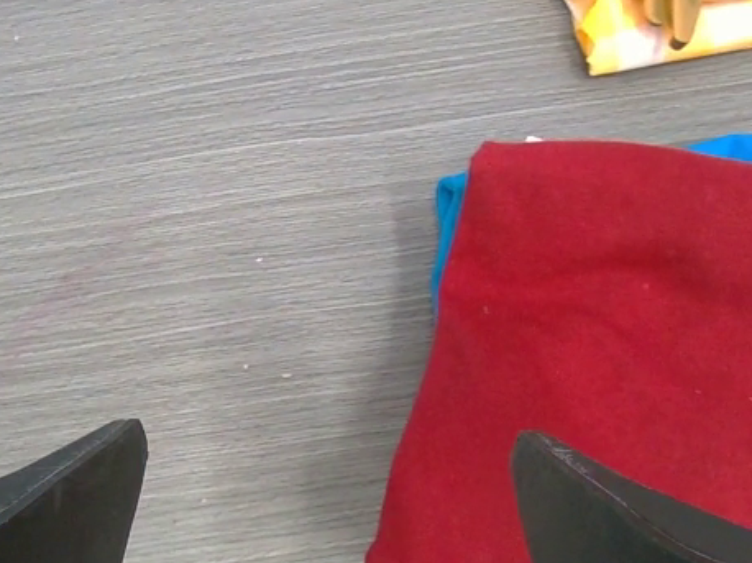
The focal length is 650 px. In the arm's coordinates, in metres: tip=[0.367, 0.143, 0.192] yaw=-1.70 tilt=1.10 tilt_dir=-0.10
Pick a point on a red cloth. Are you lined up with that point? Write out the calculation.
Red cloth: at (649, 304)
Going straight down, the gripper lands at: (347, 486)
Error right in the picture ≈ 0.118 m
Error up in the picture ≈ 0.064 m
Picture right, in the arm's axes = (cos(yaw), sin(yaw)) = (cos(-1.70), sin(-1.70)) = (-0.129, -0.992)
Picture up, in the arm's axes = (-sin(yaw), cos(yaw)) = (0.992, -0.129)
Move = error right × picture right + error up × picture up = 0.118 × (-0.129, -0.992) + 0.064 × (0.992, -0.129) = (0.048, -0.125) m
Goal = tip + move = (0.367, 0.143) + (0.048, -0.125) = (0.415, 0.018) m
Length of the move = √(0.048² + (-0.125)²) = 0.134 m
Lined up (within 0.02 m)? 0.134 ≥ 0.02, so no
